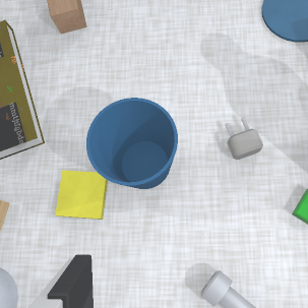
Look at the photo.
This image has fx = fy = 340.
Tell me which of the plug at pixel (244, 141) and point (199, 55) sits nearer to the lens.
Answer: It's the plug at pixel (244, 141).
What's the distance from my viewpoint to the tile at pixel (81, 195)? In m, please.
Answer: The depth is 0.376 m.
Does the cup at pixel (132, 142) fall at a range of less than 0.7 m from the camera? Reply YES or NO.
Answer: YES
Based on this photo, what's the distance between the plug at pixel (244, 141) and the tile at pixel (81, 195)? In m, please.
Answer: 0.187 m or so.
